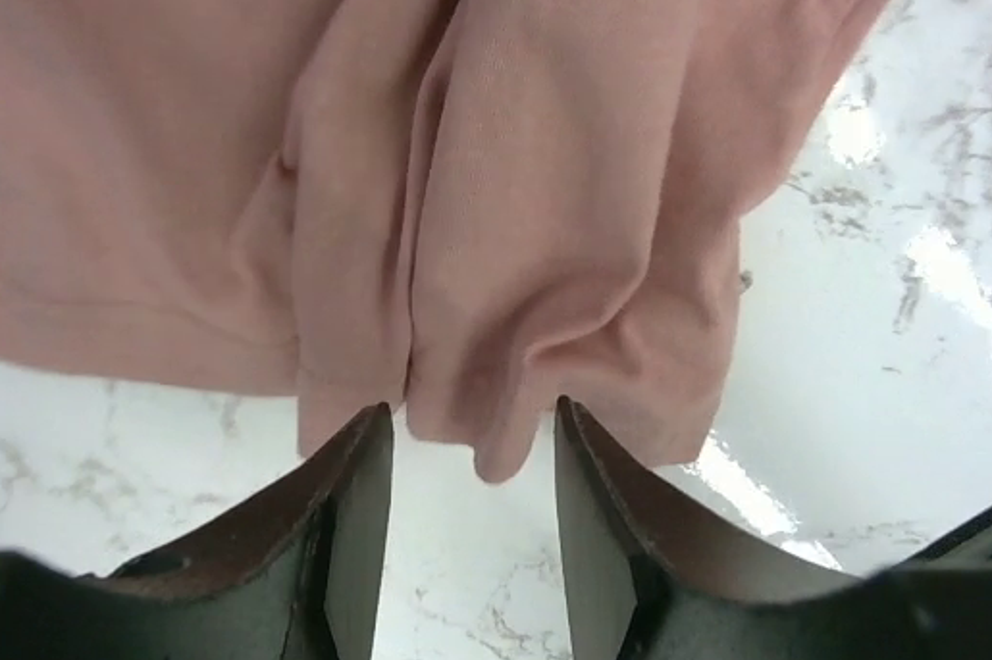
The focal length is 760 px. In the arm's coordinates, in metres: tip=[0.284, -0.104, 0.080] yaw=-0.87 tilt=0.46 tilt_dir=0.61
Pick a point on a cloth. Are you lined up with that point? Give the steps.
Cloth: pixel (341, 135)
Where the gripper would land: (465, 341)
Offset right in the picture ~ -0.027 m
Offset up in the picture ~ 0.048 m
Picture right, in the arm's axes = (cos(yaw), sin(yaw)) = (cos(-0.87), sin(-0.87)) = (0.645, -0.764)
Picture up, in the arm's axes = (-sin(yaw), cos(yaw)) = (0.764, 0.645)
Move = offset right * picture right + offset up * picture up = -0.027 * (0.645, -0.764) + 0.048 * (0.764, 0.645) = (0.019, 0.052) m
Target = tip + move = (0.284, -0.104) + (0.019, 0.052) = (0.303, -0.052) m
Length of the move = sqrt(0.019**2 + 0.052**2) = 0.055 m
Lined up (within 0.02 m)? 0.055 >= 0.02, so no
